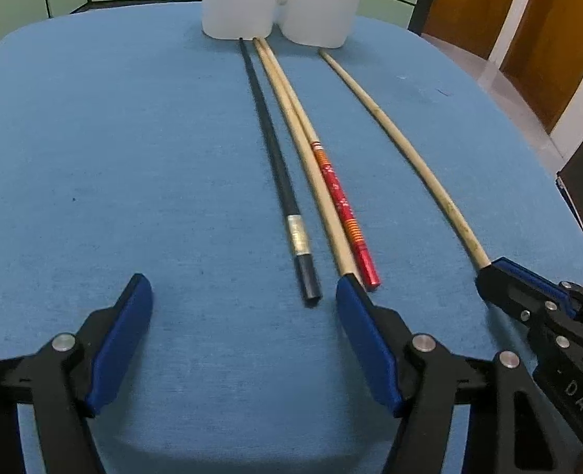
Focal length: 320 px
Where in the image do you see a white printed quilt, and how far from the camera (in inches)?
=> No white printed quilt in this image.
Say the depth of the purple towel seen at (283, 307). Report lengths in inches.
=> Not in frame.
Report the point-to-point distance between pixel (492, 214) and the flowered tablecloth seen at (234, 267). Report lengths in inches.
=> No flowered tablecloth in view.
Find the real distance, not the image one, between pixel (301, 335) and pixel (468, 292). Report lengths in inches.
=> 3.6
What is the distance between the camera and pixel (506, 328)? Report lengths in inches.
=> 5.4
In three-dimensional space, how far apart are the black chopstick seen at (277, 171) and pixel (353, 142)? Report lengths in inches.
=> 2.4
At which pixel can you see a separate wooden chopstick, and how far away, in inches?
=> (410, 152), 7.5 inches
